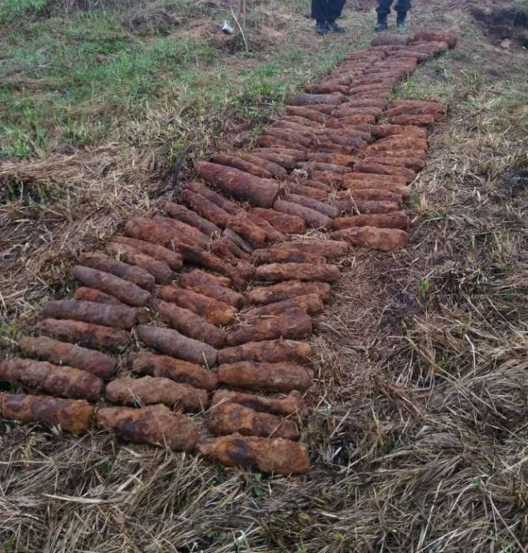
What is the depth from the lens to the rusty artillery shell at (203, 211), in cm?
366.4
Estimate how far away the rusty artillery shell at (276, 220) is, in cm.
359.8
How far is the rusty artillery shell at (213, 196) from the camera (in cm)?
378.3
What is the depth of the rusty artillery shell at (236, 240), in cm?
339.5
